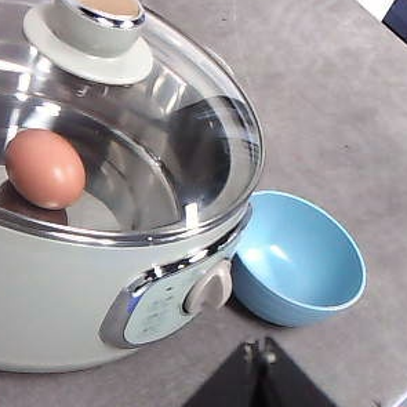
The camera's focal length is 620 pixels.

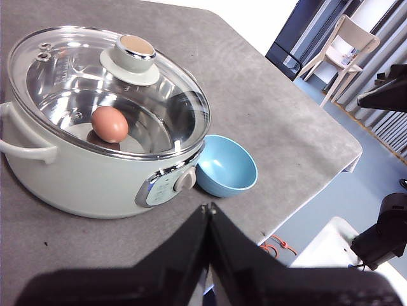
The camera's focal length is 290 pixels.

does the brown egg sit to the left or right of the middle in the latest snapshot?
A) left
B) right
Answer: A) left
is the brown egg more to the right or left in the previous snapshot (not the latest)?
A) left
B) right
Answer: A) left
